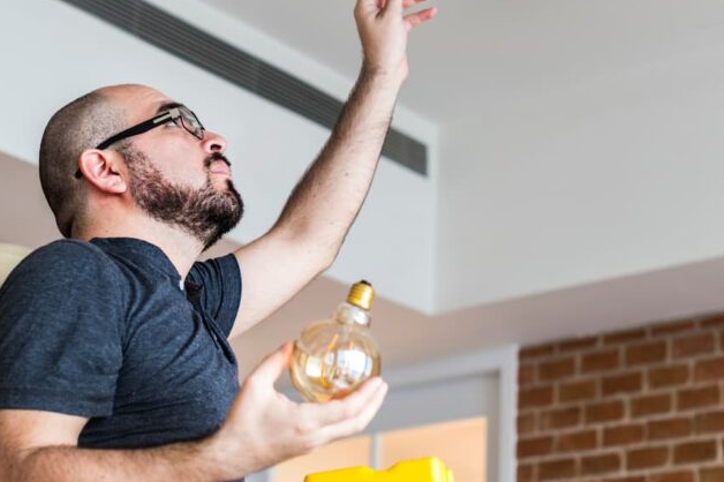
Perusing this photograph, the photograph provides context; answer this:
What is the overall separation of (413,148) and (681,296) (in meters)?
0.79

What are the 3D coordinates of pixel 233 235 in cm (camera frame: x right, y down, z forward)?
(-29, -1, 341)

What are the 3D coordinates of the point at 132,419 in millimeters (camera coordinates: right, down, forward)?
(-223, 172, 1487)

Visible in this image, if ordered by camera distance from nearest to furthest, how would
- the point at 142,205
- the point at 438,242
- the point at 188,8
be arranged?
the point at 142,205 → the point at 188,8 → the point at 438,242

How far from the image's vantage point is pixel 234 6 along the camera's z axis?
3.49m

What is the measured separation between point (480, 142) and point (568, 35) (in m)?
0.54

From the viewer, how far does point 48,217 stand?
3381 millimetres

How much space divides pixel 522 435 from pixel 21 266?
2.88 meters

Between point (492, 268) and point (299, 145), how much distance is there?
0.61 m

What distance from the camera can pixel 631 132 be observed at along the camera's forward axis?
373 cm

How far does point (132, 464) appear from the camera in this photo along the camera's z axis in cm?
132

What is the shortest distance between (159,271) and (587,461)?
104 inches

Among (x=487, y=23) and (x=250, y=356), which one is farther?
(x=250, y=356)

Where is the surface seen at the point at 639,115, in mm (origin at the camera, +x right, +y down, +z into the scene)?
(670, -302, 3716)

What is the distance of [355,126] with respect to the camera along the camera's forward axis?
2.04 metres

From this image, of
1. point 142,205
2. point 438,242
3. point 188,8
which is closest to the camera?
point 142,205

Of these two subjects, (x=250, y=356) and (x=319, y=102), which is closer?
(x=319, y=102)

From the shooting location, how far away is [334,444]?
183 inches

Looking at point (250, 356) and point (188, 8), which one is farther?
point (250, 356)

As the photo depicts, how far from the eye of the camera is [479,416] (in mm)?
4371

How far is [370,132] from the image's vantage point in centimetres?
204

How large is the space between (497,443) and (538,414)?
0.16 m

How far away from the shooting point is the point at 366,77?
2.03 meters
